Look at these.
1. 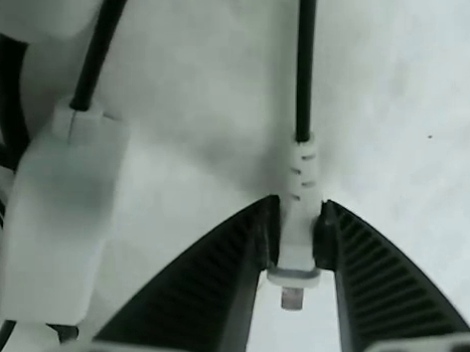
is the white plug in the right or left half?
left

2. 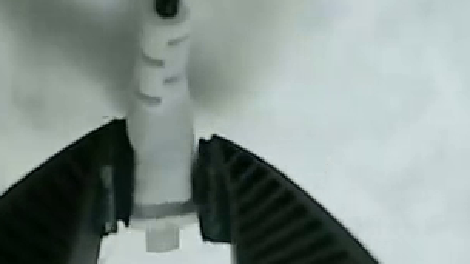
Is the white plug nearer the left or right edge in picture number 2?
left

